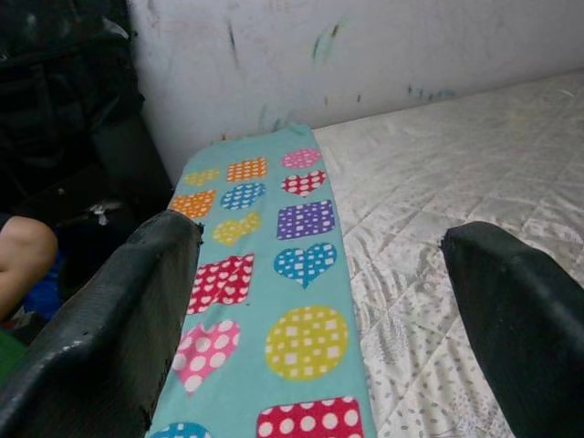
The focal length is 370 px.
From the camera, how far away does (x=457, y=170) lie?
880 mm

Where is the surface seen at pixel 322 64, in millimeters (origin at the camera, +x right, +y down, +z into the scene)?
(110, -520, 1270)

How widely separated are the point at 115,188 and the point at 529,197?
107.1 cm

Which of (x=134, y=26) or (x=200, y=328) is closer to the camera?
(x=200, y=328)

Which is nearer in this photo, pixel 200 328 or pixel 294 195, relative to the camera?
pixel 200 328

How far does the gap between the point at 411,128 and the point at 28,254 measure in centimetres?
107.5

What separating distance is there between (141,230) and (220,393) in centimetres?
50.6

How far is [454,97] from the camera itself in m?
1.316

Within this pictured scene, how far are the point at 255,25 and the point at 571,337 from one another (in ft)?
4.354

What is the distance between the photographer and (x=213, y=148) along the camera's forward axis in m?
1.349

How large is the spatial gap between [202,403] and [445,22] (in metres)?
1.296

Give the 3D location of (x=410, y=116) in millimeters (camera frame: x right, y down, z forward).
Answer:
(399, -331, 1234)

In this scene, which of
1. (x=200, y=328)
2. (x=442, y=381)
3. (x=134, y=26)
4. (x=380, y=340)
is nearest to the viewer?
(x=442, y=381)

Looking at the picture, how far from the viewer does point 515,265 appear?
0.074 meters

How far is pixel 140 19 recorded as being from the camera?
1198 mm

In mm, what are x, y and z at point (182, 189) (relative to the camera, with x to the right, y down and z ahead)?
(-326, -78, 1109)

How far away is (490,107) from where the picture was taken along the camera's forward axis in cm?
115.6

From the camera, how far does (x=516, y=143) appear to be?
0.921 m

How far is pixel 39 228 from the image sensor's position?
84.1cm

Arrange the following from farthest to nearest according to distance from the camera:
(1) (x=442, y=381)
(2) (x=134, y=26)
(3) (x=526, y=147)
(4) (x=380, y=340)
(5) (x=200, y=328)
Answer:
(2) (x=134, y=26)
(3) (x=526, y=147)
(5) (x=200, y=328)
(4) (x=380, y=340)
(1) (x=442, y=381)

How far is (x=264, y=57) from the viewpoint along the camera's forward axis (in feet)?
4.131

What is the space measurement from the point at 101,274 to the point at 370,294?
0.584 m

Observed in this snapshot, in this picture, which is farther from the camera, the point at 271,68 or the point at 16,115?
the point at 271,68
